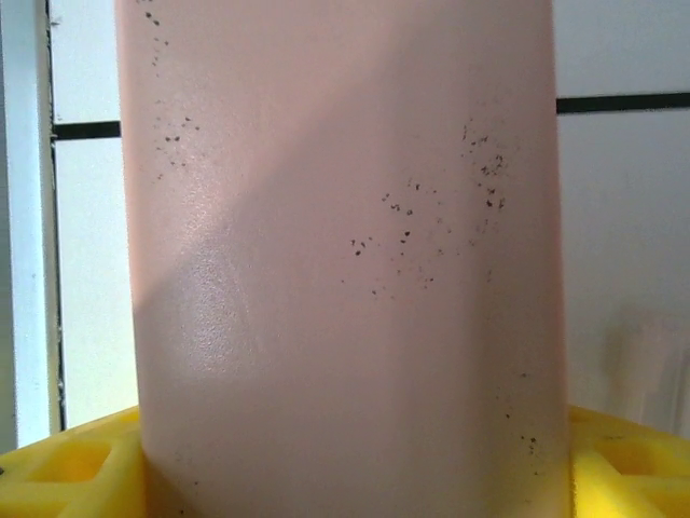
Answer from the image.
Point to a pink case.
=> (345, 248)
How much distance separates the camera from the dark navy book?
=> Dark navy book not found
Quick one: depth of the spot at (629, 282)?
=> 93 millimetres
